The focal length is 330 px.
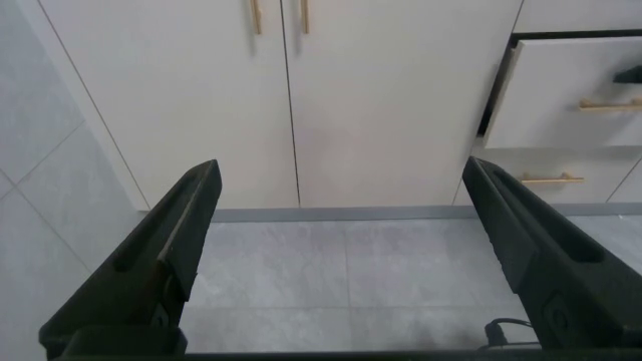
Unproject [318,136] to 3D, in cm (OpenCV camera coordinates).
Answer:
(0.2, -10.2, 70.2)

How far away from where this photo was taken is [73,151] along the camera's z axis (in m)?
0.635

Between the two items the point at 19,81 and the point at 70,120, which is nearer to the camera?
the point at 19,81

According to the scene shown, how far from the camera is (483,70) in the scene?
60.5cm

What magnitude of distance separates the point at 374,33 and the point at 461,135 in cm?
29.7

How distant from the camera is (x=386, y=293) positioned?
79.4cm

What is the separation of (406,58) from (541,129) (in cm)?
34.1

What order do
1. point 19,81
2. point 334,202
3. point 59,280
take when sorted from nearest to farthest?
1. point 19,81
2. point 59,280
3. point 334,202

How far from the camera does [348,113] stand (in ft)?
2.177

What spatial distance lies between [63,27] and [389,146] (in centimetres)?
62.7

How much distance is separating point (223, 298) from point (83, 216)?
1.133ft

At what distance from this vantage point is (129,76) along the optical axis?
60.3cm

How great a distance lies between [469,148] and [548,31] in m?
0.255

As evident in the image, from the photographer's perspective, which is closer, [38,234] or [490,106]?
[38,234]

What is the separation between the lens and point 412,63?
594 mm

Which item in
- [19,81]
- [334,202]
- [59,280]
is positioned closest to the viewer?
[19,81]

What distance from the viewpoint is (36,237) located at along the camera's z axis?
0.557 m

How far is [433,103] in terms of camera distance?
650mm

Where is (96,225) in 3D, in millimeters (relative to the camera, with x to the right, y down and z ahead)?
(-466, 85, 698)

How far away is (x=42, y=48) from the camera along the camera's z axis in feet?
1.842

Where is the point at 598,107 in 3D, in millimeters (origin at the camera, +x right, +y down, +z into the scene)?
(548, -150, 636)

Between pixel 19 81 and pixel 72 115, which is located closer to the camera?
pixel 19 81

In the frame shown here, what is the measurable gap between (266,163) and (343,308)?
1.247ft
